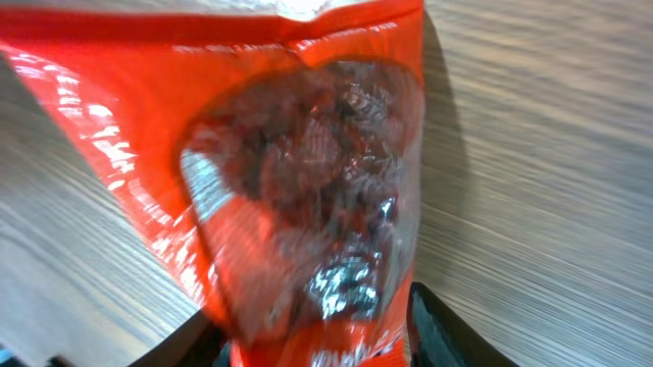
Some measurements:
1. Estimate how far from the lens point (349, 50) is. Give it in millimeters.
roughly 120mm
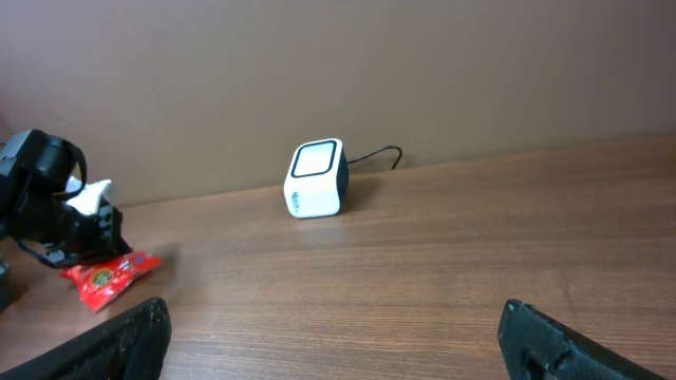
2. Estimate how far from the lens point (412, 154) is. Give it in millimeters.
roughly 619mm
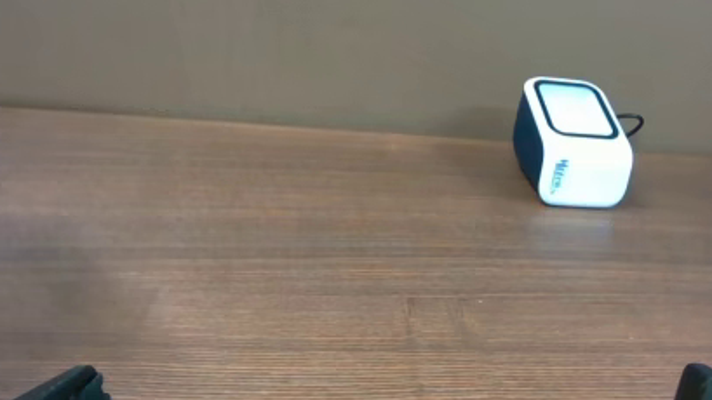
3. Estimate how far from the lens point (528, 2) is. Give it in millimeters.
roughly 571mm
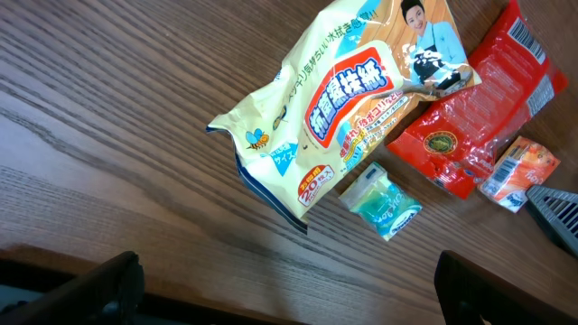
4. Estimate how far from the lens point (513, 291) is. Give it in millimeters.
roughly 67mm
